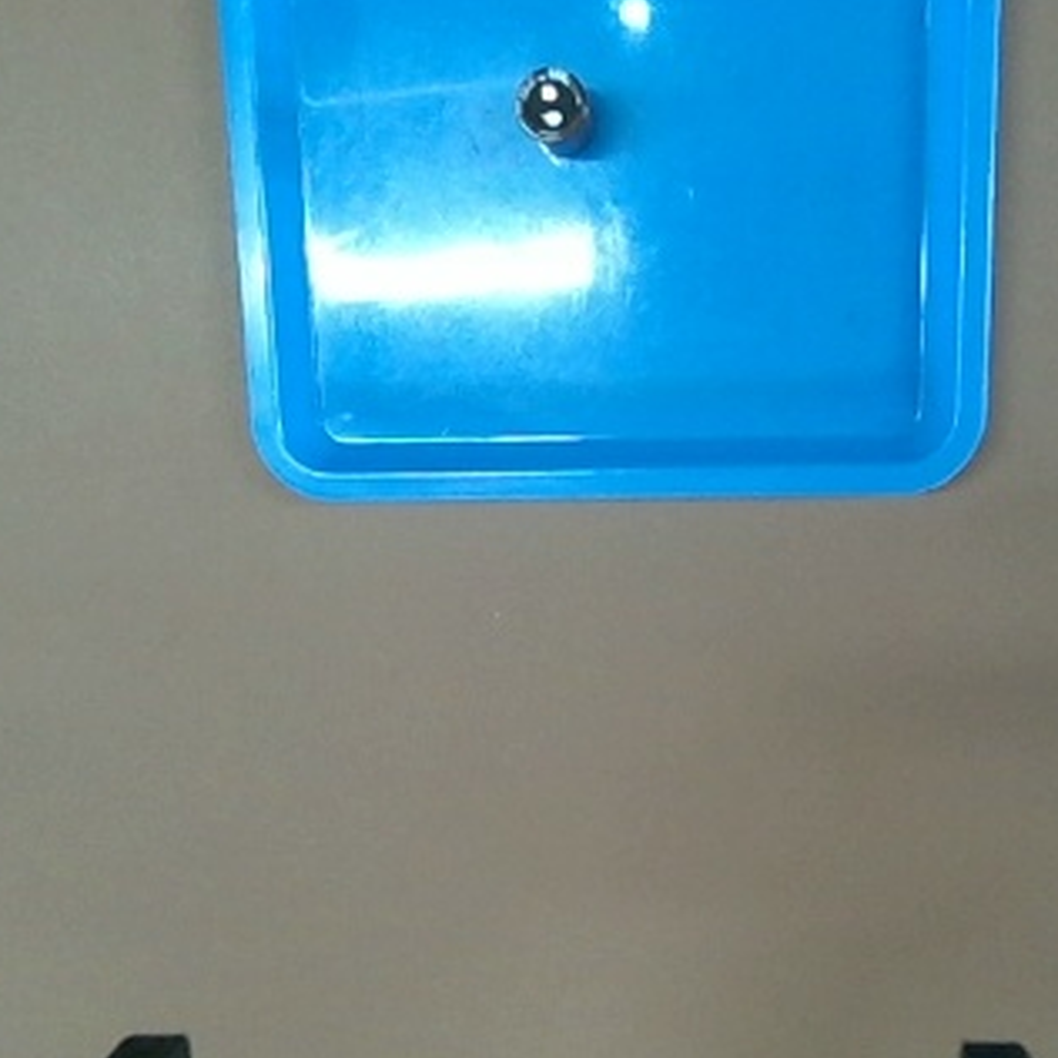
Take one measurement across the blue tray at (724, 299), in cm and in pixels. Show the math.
Actual size ≈ 33.1 cm
Edges: (234, 183), (991, 174)
Size in the image = sqrt((991 - 234)^2 + (183 - 174)^2) = 757 px
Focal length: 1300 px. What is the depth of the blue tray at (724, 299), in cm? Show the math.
Depth = focal length * actual size / size in the image = 1300 * 33.1 / 757 = 56.8 cm
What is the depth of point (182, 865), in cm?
66.9
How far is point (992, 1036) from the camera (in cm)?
67.1
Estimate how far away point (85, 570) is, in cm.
63.8
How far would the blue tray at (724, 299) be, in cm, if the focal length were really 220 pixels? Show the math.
Depth = focal length * actual size / size in the image = 220 * 33.1 / 757 = 9.6 cm
